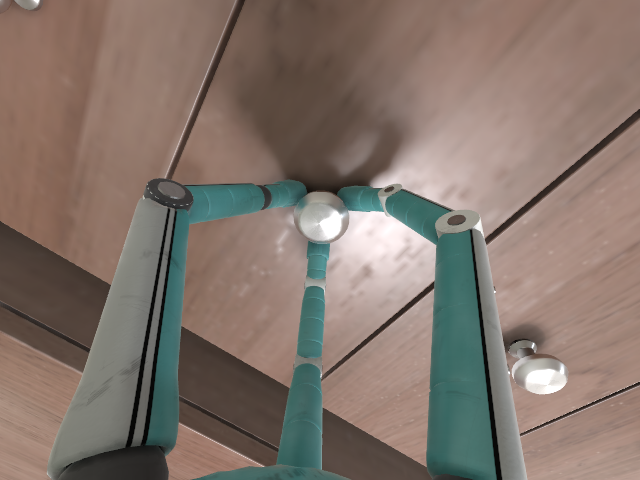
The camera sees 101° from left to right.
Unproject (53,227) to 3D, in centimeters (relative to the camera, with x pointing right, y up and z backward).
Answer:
(-22.5, 1.1, -22.4)

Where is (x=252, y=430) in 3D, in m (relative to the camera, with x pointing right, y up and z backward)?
(-0.073, -0.206, -0.286)

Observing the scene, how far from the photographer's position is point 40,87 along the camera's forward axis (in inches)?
6.84

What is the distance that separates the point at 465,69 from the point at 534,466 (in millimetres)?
387

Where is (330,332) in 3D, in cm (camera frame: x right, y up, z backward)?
(0.9, -8.2, -23.4)

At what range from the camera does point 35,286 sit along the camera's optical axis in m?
0.27

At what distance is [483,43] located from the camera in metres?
0.14

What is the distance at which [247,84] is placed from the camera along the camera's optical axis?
0.16 metres

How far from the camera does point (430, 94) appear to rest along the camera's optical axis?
147 mm

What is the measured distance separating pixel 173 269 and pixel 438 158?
15.5 centimetres

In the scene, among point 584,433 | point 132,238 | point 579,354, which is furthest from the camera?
point 584,433

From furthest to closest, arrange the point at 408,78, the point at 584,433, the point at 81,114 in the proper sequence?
the point at 584,433 → the point at 81,114 → the point at 408,78

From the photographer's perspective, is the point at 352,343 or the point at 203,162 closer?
the point at 203,162

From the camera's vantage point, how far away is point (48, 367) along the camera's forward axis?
0.24 meters

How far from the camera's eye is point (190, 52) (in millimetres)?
154

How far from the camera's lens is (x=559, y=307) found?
19.4cm

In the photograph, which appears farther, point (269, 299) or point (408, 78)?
point (269, 299)

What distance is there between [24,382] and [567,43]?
0.49 m

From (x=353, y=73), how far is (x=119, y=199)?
192 millimetres

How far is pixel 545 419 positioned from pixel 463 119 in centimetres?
28.5

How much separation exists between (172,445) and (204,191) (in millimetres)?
78

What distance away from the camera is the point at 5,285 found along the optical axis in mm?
251

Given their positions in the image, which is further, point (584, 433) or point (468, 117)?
point (584, 433)
